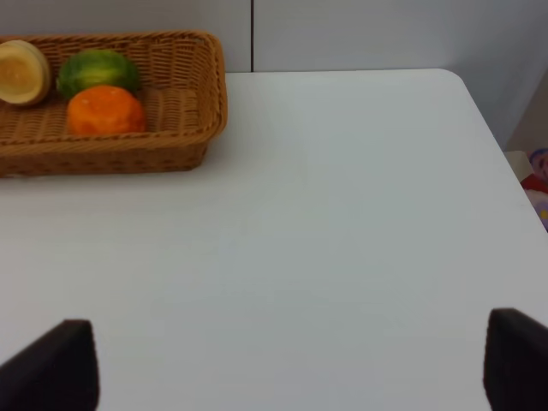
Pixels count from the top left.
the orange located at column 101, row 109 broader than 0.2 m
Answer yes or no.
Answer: no
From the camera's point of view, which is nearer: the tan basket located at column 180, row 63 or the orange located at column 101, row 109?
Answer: The closer one is the orange.
